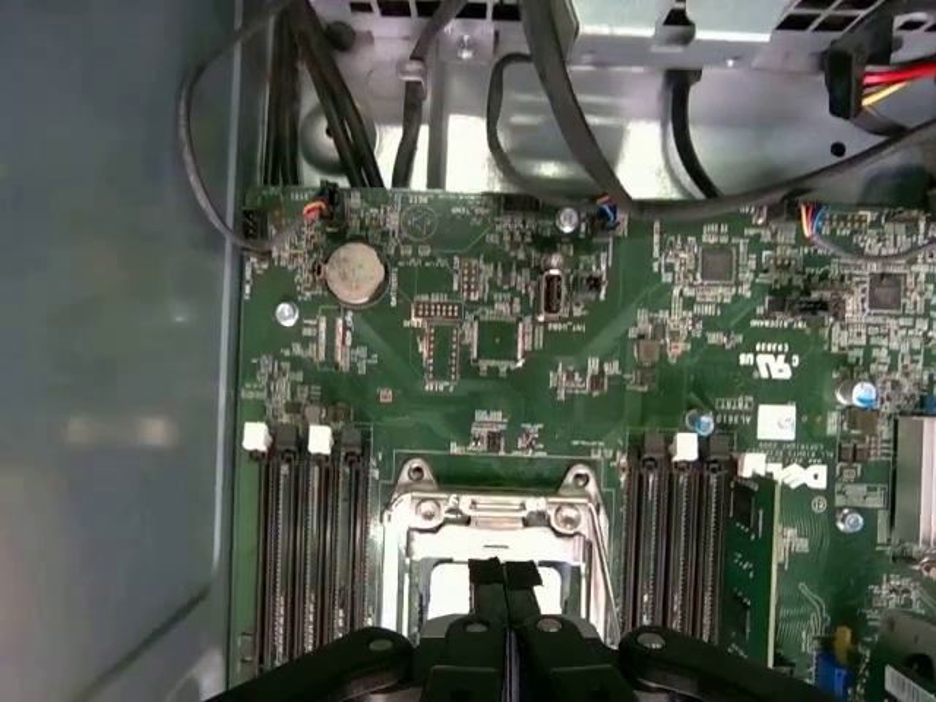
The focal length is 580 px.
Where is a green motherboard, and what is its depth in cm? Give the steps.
Pixel: (699, 391)
Opposite edges: (243, 434), (897, 451)
Size in the image = sqrt((897 - 243)**2 + (451 - 434)**2) = 654 px
True size ~ 21.8 cm
Depth = focal length * true size / size in the image = 580 * 21.8 / 654 = 19.3 cm
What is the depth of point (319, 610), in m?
0.196
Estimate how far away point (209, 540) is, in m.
0.187
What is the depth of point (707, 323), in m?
0.197
